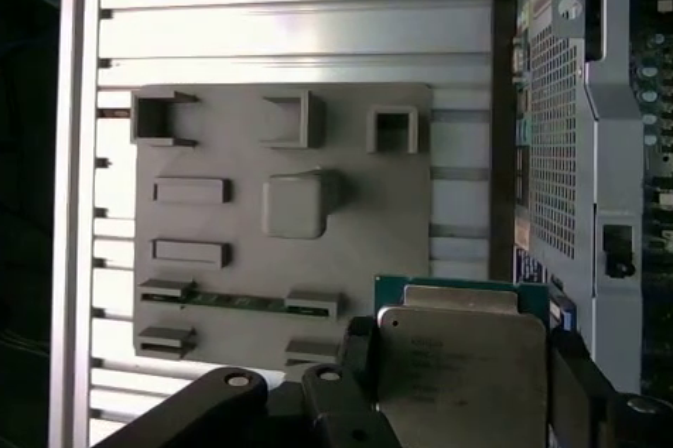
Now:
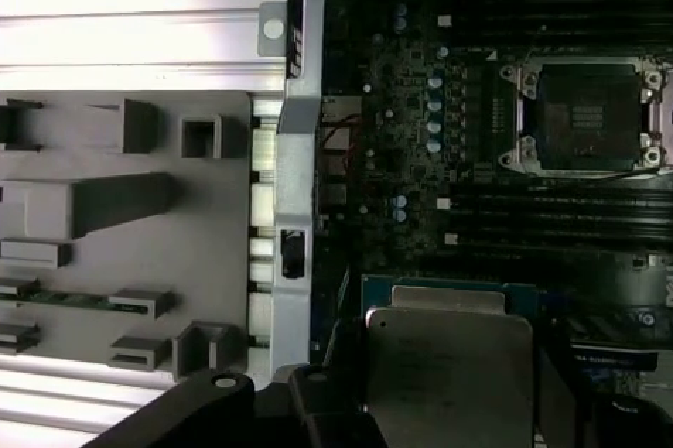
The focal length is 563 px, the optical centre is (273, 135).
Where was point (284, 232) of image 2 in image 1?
[609, 227]
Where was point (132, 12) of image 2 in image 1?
[295, 0]
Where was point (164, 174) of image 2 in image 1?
[335, 171]
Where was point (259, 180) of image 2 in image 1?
[441, 176]
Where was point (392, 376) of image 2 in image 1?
on the gripper
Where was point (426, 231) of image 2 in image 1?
hidden
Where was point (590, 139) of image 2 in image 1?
out of view
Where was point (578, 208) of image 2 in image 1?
out of view
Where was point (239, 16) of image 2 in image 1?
[421, 4]
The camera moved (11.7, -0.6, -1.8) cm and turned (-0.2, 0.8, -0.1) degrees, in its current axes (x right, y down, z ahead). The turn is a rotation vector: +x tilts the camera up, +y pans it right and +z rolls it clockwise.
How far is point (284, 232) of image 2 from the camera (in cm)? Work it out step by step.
Same point in image 1: (609, 227)
Lens distortion: small
Without the rotation = (609, 227) rotated by (0.2, -0.8, 0.1) degrees = (598, 225)
Disparity in x = 598 − 284 = 314 px
Pixels from centre = 598 − 273 = 325 px
Depth = (focal length × move right − pixels from centre × move ahead) ÷ disparity = (563 × 11.7 − 325 × (-1.8)) ÷ 314 = (6587.1 − (-585)) ÷ 314 = 7172.1 ÷ 314 = 22.8 cm
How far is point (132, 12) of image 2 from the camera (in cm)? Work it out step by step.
Same point in image 1: (295, 0)
Lens distortion: small
Without the rotation = (295, 0) rotated by (0.2, -0.8, 0.1) degrees = (287, -2)
Disparity in x = 287 − 132 = 155 px
Pixels from centre = 287 − 273 = 14 px
Depth = (focal length × move right − pixels from centre × move ahead) ÷ disparity = (563 × 11.7 − 14 × (-1.8)) ÷ 155 = (6587.1 − (-25.2)) ÷ 155 = 6612.3 ÷ 155 = 42.7 cm
